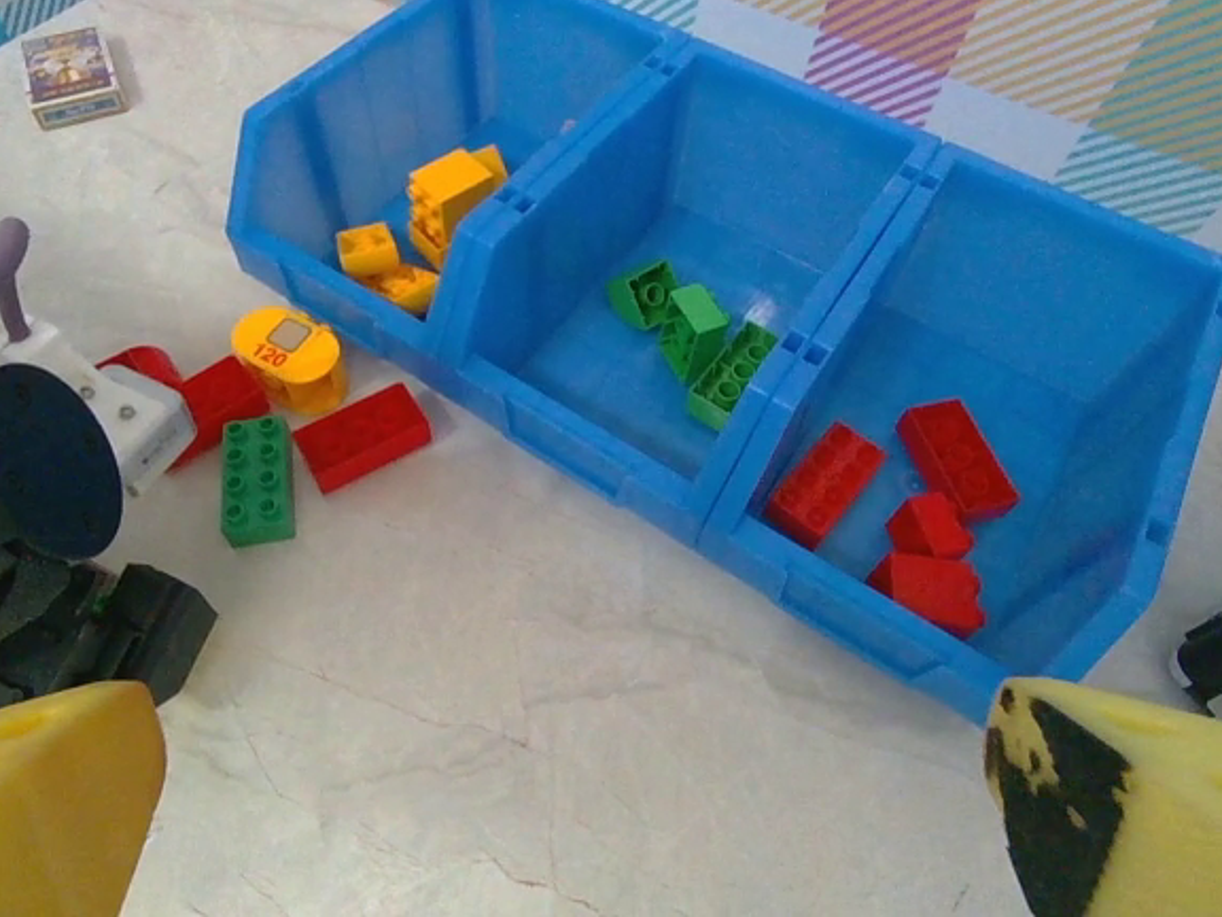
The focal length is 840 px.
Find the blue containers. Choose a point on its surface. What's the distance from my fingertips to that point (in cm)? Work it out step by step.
Where the fingertips would meet: at (574, 724), depth ≈ 9.3 cm
Blue containers: at (614, 472), depth ≈ 38.8 cm
Ahead = object depth − fingertip depth = 38.8 − 9.3 = 29.5 cm
Right of the fingertips ≈ 2.3 cm
Down from the fingertips ≈ -0.6 cm
Straight-line distance = √(ahead² + right² + down²) = √(29.5² + 2.3² + (-0.6)²) = 29.6 cm
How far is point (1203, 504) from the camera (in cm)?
45.8
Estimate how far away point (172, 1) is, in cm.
68.3
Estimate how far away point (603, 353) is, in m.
0.49
